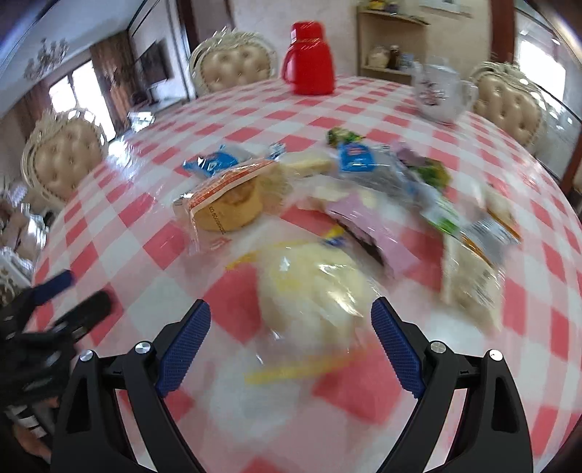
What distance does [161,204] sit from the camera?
256mm

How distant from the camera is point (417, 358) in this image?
0.07 meters

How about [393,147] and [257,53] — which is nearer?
[393,147]

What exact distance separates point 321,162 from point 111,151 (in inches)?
26.01

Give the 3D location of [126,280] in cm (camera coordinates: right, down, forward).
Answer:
(-16.9, 4.0, 18.1)

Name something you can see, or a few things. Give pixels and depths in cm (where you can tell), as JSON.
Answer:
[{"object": "orange strip", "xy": [235, 176], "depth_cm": 17.7}, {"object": "pale pink packet", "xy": [367, 226], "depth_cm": 16.8}, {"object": "clear crinkly wrapper", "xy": [313, 287]}]

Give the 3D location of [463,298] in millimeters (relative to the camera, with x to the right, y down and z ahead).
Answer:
(132, 44, 132)

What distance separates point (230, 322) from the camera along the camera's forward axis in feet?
0.50

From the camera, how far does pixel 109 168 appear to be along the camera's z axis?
0.39 metres

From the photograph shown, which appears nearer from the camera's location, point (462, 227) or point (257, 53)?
point (462, 227)

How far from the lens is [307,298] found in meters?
0.12

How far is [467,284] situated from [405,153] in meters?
0.17

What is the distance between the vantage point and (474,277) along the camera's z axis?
0.444ft

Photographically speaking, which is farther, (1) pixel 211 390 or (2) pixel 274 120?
(2) pixel 274 120

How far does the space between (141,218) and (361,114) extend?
452 millimetres

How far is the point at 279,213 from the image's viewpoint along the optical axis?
0.22 metres

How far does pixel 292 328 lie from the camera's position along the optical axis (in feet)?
0.36

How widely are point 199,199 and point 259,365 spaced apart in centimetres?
12.8
